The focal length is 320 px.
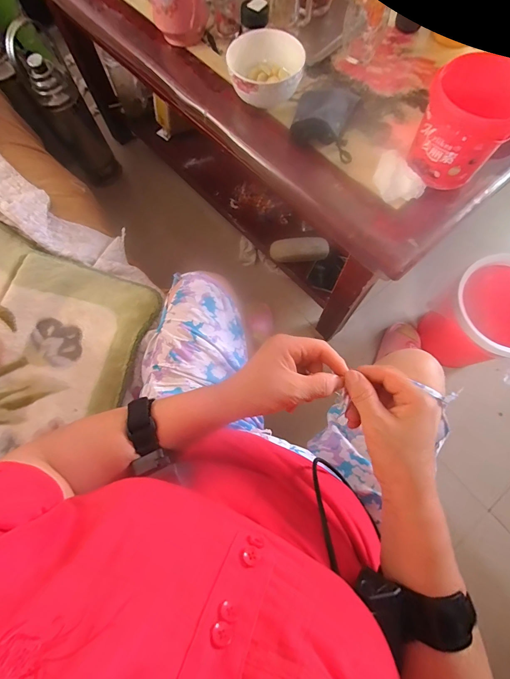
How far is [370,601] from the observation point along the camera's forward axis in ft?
0.816

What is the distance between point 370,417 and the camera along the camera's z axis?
11.33 inches

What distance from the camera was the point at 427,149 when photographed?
0.481 m

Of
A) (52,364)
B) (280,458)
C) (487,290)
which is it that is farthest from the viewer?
(487,290)

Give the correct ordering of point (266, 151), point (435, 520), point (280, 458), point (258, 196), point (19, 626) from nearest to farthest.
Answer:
point (19, 626) < point (435, 520) < point (280, 458) < point (266, 151) < point (258, 196)

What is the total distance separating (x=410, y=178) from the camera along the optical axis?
0.514m

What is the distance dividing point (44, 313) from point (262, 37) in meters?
0.596

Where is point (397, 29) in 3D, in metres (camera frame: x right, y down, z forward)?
(0.287, -0.626, 0.653)

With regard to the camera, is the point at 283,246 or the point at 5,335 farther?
the point at 283,246

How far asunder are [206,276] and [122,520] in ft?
1.232

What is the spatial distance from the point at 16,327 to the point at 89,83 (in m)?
0.917

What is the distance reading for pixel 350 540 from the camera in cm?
32.4

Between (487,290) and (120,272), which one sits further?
(487,290)

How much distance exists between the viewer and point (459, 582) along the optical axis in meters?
0.264

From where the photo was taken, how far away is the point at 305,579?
249 mm

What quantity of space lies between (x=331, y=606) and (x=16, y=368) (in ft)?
1.881

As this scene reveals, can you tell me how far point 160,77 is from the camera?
0.628 meters

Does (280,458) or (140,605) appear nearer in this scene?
(140,605)

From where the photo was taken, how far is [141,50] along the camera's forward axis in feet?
2.137

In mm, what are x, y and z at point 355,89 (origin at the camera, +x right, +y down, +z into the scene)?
(190, -470, 610)

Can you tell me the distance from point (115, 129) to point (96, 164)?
197mm

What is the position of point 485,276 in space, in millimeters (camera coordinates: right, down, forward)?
(544, -148, 765)
